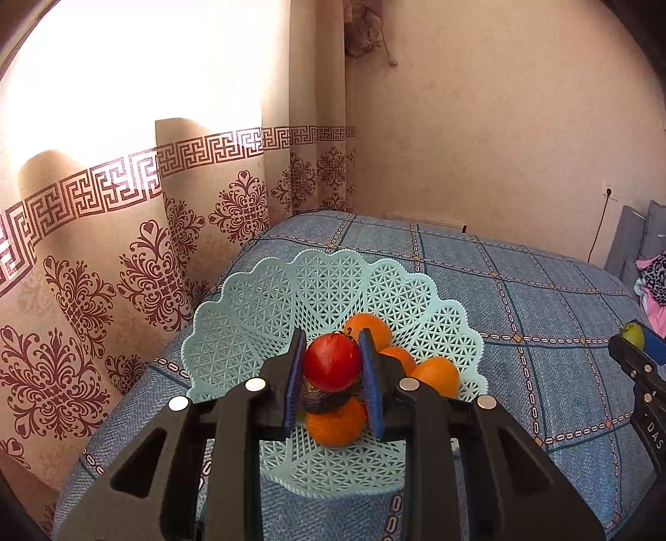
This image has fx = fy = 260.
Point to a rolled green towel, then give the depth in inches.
I don't see any rolled green towel in this image.
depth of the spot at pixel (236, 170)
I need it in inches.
The camera is 14.6 inches from the spot at pixel (236, 170).
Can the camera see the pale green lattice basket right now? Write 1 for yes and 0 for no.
1
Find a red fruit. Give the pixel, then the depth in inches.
(332, 366), 4.0 inches
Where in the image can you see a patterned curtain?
(125, 271)
